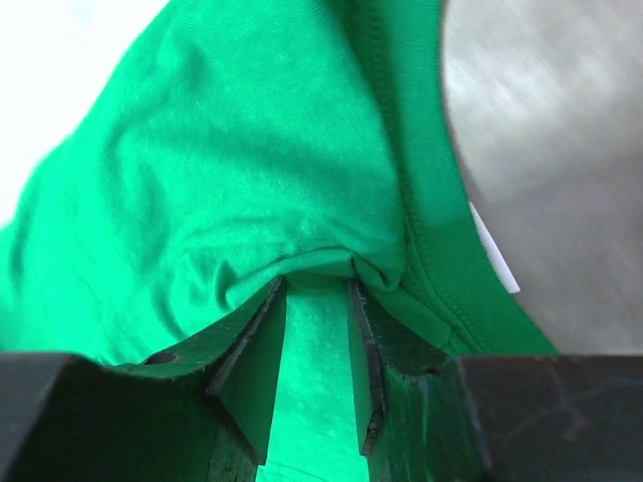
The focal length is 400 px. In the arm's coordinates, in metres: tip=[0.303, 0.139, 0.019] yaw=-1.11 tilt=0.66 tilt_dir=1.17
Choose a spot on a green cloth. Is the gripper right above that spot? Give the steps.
Green cloth: pixel (264, 138)
Spot straight below the gripper: (315, 287)
Offset right in the picture ≈ -0.019 m
Offset up in the picture ≈ 0.054 m
Picture right, in the arm's axes = (cos(yaw), sin(yaw)) = (cos(-1.11), sin(-1.11)) = (0.445, -0.896)
Picture up, in the arm's axes = (-sin(yaw), cos(yaw)) = (0.896, 0.445)
Move = offset right * picture right + offset up * picture up = -0.019 * (0.445, -0.896) + 0.054 * (0.896, 0.445) = (0.040, 0.041) m
Target = tip + move = (0.303, 0.139) + (0.040, 0.041) = (0.343, 0.180) m
Distance to move = sqrt(0.040^2 + 0.041^2) = 0.057 m
Lined up (within 0.02 m)? 0.057 >= 0.02, so no
